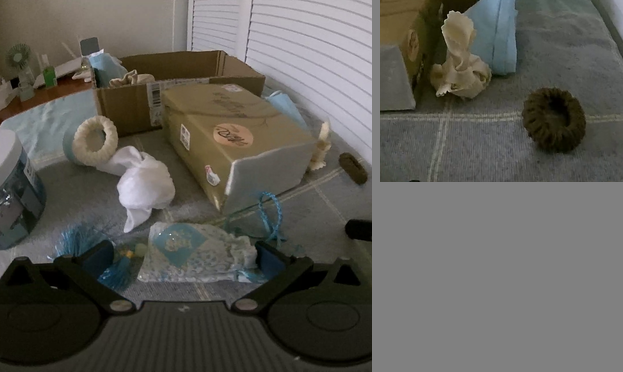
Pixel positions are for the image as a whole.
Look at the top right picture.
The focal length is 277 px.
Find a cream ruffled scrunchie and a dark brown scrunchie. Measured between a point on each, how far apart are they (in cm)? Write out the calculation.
Cream ruffled scrunchie: pixel (459, 64), depth ≈ 17.0 cm
Dark brown scrunchie: pixel (555, 125), depth ≈ 16.4 cm
Gap in the image plane ≈ 7.1 cm
Depth gap = 17.0 - 16.4 = 0.6 cm
Total distance = √(gap in the image plane² + depth gap²) = √(7.1² + 0.6²) = 7.1 cm
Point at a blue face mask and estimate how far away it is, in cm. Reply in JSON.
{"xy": [496, 34], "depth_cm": 21.2}
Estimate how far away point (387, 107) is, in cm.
18.8
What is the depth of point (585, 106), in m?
0.20
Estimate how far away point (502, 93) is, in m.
0.21
